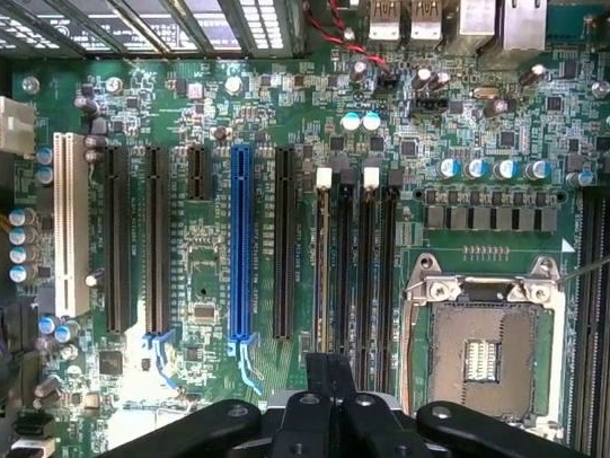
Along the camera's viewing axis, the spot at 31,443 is 22 cm out.
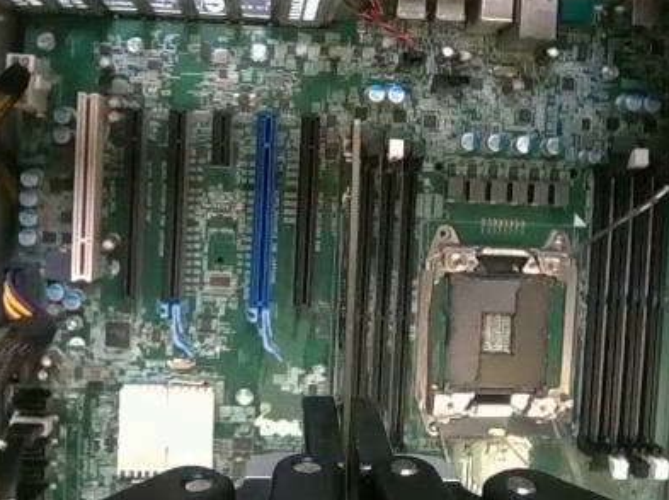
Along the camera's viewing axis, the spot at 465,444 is 34 cm out.
